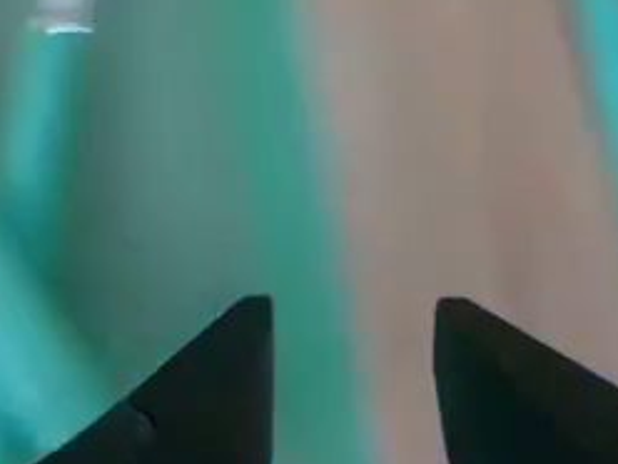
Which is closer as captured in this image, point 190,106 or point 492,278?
point 190,106

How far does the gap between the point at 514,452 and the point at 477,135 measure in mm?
156

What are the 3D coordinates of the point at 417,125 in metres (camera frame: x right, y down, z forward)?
(0.030, -0.029, 0.223)

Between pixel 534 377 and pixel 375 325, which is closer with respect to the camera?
pixel 534 377

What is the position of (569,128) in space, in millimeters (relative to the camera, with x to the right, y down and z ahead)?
(74, -30, 232)

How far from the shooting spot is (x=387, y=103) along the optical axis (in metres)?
0.220

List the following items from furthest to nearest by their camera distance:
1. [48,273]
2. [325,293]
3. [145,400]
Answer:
[325,293], [48,273], [145,400]

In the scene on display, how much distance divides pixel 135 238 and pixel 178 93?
39 millimetres

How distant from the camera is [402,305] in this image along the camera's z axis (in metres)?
0.226

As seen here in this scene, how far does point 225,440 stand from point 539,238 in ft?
0.592

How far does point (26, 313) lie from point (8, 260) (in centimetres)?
1.3

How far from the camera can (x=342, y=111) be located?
21.8 cm

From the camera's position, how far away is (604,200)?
0.236 m

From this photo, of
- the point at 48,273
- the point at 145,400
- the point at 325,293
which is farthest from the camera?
the point at 325,293

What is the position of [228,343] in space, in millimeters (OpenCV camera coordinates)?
(-9, 12, 89)

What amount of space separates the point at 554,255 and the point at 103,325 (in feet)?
0.418

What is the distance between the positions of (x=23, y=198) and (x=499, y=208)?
0.128 metres

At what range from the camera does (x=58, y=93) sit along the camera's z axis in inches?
7.62

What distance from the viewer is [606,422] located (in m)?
0.072

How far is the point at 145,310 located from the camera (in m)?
0.210

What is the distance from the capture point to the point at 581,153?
0.234m

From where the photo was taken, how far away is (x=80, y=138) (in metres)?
0.203
